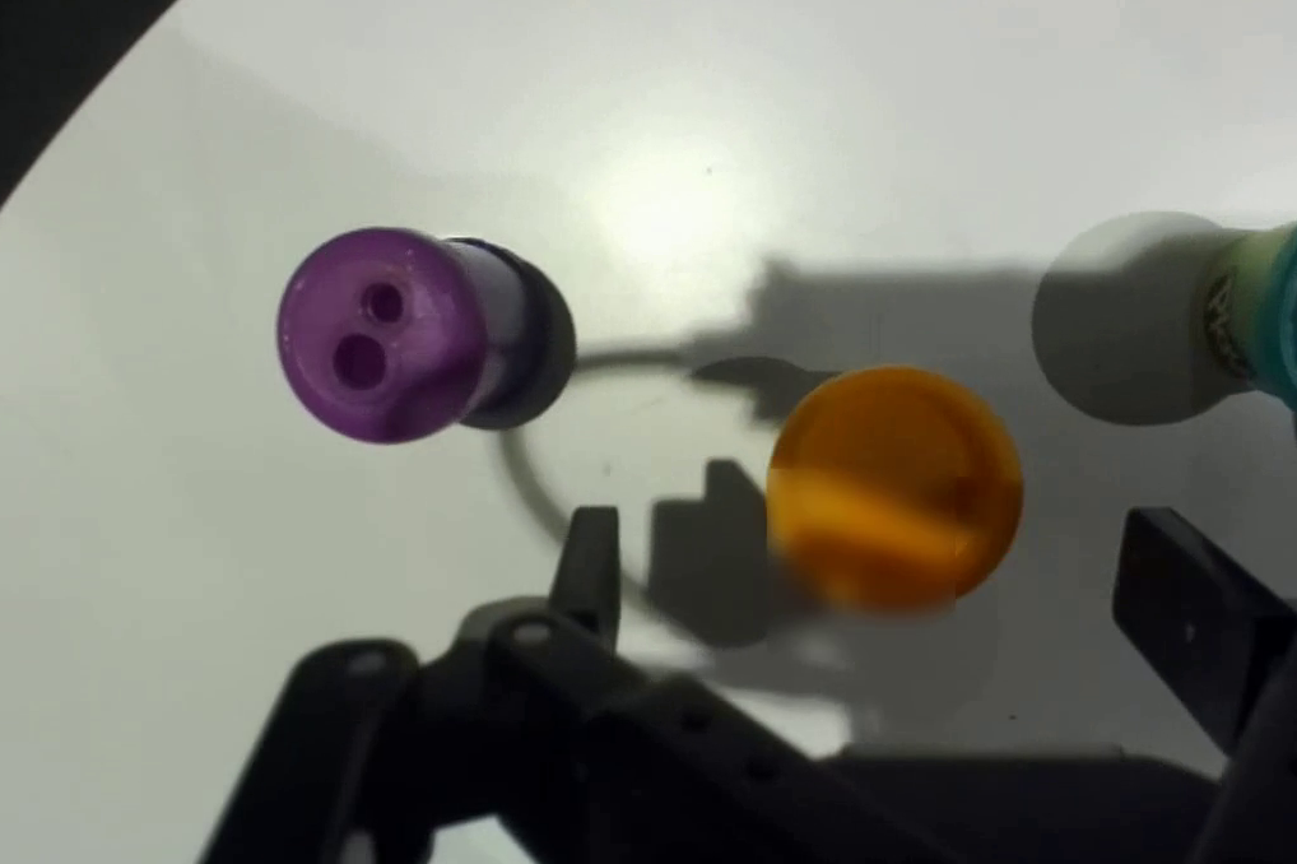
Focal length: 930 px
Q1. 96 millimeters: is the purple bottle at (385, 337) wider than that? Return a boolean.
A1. false

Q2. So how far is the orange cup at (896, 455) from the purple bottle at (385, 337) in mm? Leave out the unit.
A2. 106

